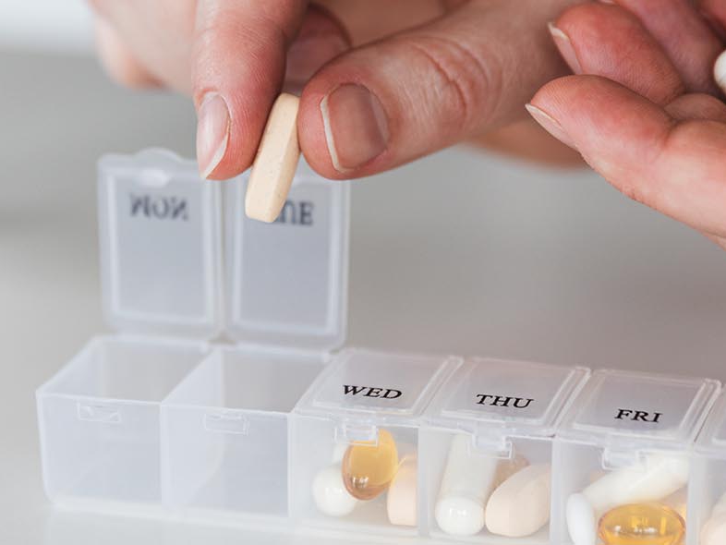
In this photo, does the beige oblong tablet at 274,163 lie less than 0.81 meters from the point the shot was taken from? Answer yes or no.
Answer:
yes
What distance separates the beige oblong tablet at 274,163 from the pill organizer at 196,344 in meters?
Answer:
around 0.043 meters
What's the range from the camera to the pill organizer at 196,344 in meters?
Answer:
around 0.445 meters
